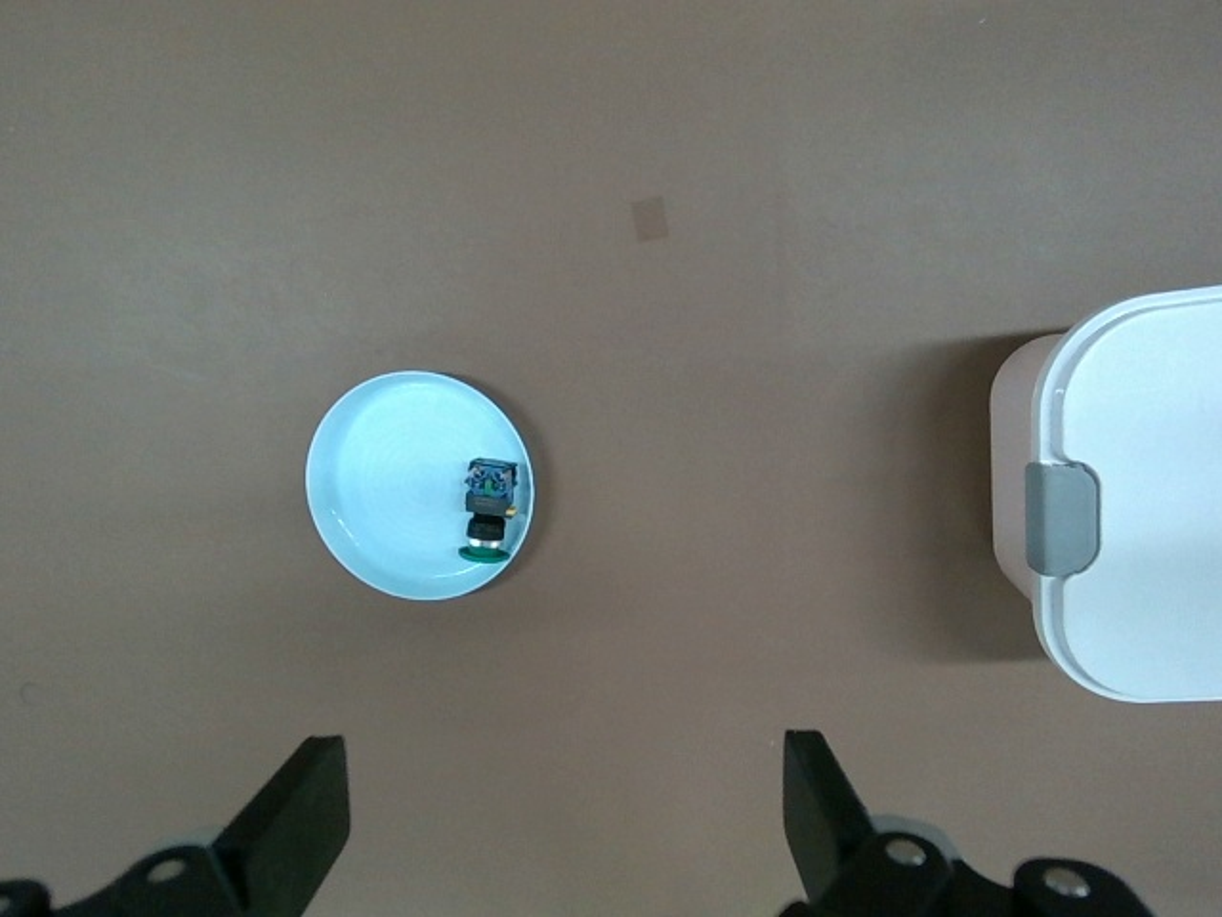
Query: Width across the plate at [392, 449], please. [inches]
Result: 7.2 inches
Query: What distance separates the plate at [392, 449] from the camera in inches?
Result: 23.4 inches
